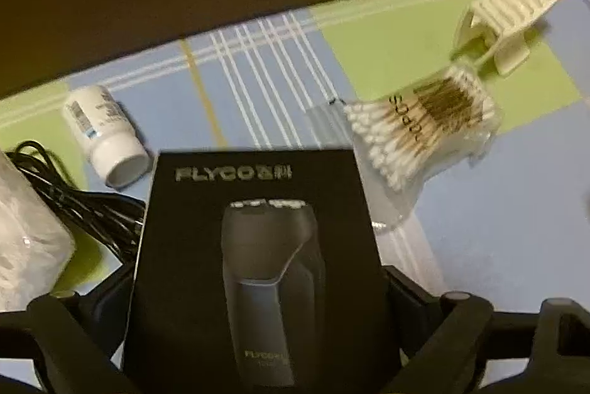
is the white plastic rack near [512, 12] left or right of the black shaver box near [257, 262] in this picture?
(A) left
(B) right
(B) right
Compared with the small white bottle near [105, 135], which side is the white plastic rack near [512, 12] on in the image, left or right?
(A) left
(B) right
(B) right
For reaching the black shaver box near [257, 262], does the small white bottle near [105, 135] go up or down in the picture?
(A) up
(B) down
(B) down
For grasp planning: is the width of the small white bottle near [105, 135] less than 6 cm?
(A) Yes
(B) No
(A) Yes
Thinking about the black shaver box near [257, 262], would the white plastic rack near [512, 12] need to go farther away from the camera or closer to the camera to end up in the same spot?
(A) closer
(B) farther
(A) closer
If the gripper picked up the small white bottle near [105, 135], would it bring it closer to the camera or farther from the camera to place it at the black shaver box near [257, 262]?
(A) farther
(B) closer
(B) closer
